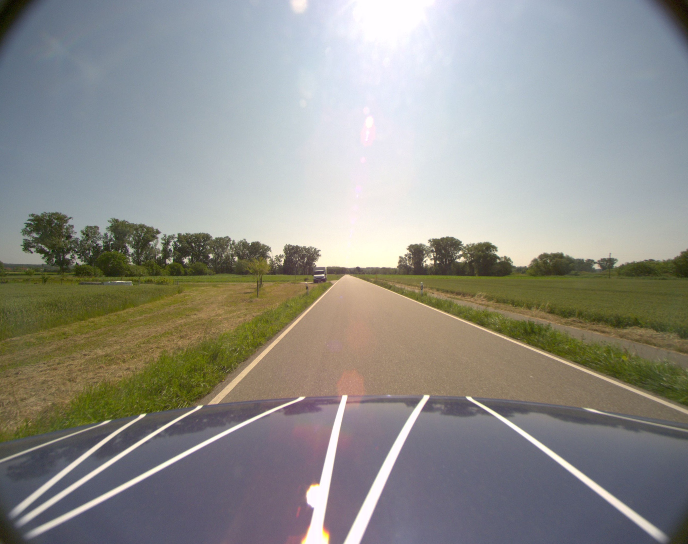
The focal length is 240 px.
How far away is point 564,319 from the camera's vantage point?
10.5 m

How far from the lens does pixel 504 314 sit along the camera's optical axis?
1131cm

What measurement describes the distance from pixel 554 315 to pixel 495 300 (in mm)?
4578

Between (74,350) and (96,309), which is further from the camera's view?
(96,309)

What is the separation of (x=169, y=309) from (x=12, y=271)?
65810 mm

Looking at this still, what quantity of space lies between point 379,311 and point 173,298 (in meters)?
18.9

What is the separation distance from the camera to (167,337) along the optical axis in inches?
322

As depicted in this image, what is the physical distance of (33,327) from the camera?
8.51 metres

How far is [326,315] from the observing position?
30.8ft

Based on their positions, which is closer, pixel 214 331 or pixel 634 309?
pixel 214 331

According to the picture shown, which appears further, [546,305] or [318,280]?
[318,280]

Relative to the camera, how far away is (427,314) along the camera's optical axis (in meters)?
9.97

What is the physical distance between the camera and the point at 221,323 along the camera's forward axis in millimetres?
10343

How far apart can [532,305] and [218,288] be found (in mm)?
36690

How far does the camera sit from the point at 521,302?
44.9 feet

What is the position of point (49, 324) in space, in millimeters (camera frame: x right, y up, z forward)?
(-11168, -1859, 9119)

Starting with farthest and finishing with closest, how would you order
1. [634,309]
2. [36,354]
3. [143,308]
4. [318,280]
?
[318,280] → [143,308] → [634,309] → [36,354]

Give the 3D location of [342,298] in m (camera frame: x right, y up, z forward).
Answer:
(-0.20, -1.51, 15.13)

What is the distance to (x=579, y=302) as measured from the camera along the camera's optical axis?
46.4 ft

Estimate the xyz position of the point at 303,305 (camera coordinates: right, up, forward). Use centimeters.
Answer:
(-199, -145, 1158)

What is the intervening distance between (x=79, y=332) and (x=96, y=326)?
3.22 ft

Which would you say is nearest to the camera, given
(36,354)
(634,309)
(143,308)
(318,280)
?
(36,354)

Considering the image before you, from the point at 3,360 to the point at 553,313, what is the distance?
62.9 feet
